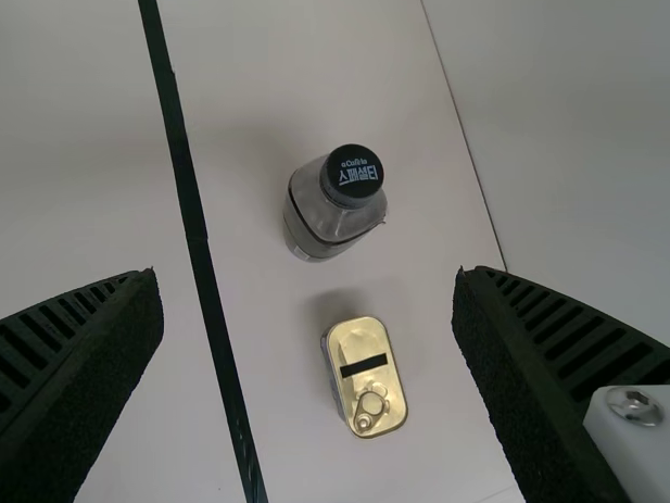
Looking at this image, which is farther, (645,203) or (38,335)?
(645,203)

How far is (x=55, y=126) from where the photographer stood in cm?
40.0

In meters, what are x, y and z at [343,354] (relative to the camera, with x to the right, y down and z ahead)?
(0.008, 0.089, 0.369)

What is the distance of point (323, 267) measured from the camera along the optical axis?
42.6 cm

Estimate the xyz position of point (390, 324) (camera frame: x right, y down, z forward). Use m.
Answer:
(0.056, 0.073, 0.429)

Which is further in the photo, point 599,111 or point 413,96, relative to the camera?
point 413,96

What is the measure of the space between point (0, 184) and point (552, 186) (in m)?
0.499

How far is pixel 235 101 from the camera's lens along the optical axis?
442 mm

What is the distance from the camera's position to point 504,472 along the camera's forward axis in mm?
424

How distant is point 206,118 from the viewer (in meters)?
0.432

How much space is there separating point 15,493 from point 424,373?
398 millimetres

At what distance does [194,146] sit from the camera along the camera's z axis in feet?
1.389

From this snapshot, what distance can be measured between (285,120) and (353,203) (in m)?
0.212

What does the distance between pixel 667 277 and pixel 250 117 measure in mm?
390

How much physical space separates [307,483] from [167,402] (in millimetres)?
145

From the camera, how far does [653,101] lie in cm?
28.8

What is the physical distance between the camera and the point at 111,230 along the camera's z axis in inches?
15.41

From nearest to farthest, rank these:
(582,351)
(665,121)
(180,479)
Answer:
1. (582,351)
2. (665,121)
3. (180,479)

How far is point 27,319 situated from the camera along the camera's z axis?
0.284ft

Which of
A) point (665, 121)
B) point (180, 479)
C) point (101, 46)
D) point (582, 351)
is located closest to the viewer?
point (582, 351)

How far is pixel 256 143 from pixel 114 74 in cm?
15.4

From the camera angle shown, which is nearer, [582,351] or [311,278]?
[582,351]

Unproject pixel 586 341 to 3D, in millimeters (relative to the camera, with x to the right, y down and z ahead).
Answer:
(47, 17, 78)
